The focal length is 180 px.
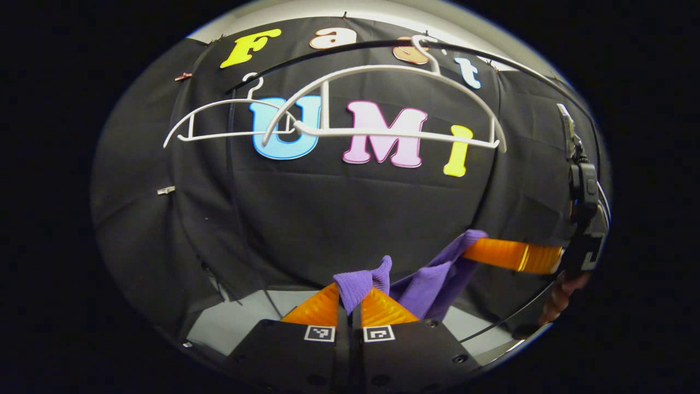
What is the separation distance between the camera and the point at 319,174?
2.309ft

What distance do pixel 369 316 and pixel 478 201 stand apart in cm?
114.6

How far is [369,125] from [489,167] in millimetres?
793

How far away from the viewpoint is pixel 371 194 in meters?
0.76

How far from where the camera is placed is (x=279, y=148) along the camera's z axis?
648mm

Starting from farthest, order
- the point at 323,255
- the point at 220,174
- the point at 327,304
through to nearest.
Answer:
the point at 323,255
the point at 220,174
the point at 327,304

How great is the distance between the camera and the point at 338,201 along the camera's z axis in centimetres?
75.3

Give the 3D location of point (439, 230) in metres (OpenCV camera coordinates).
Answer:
(0.530, 0.203, 0.914)

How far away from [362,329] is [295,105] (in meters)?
0.76

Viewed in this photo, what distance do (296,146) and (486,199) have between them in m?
1.13

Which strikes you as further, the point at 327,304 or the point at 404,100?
the point at 404,100

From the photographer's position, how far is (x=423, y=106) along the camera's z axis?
0.64 metres

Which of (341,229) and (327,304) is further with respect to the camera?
(341,229)

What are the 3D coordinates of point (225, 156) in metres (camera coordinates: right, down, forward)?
(-0.567, -0.224, 0.626)

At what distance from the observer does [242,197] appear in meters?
0.70

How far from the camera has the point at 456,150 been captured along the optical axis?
0.73 meters

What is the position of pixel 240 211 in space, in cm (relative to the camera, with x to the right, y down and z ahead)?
(-52.5, 6.2, 72.8)

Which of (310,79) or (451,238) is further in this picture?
(451,238)

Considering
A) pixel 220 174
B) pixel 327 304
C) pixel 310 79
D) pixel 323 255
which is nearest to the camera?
pixel 327 304

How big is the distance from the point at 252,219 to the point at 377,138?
70.4cm

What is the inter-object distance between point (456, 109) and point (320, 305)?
1.00 metres

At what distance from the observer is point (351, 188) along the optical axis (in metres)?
0.74

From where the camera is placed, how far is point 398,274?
965 mm
